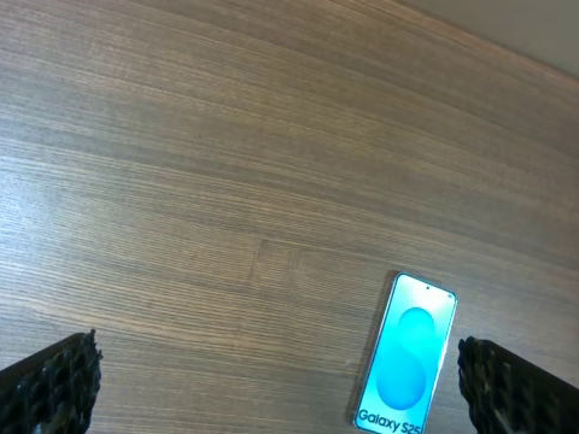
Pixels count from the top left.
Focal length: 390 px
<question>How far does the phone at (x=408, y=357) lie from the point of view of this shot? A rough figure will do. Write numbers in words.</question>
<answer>thirty-six centimetres</answer>
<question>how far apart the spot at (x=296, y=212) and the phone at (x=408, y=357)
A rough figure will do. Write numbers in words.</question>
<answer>seventeen centimetres</answer>
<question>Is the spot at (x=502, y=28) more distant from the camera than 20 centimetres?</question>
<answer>yes</answer>
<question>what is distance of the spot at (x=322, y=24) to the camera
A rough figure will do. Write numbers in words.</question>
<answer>thirty-nine centimetres</answer>
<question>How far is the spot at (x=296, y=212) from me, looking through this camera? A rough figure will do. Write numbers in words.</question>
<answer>thirty-six centimetres</answer>
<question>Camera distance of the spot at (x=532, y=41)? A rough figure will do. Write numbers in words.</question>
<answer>forty-four centimetres</answer>
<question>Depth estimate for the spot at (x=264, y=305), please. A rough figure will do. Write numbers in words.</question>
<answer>thirty-four centimetres</answer>
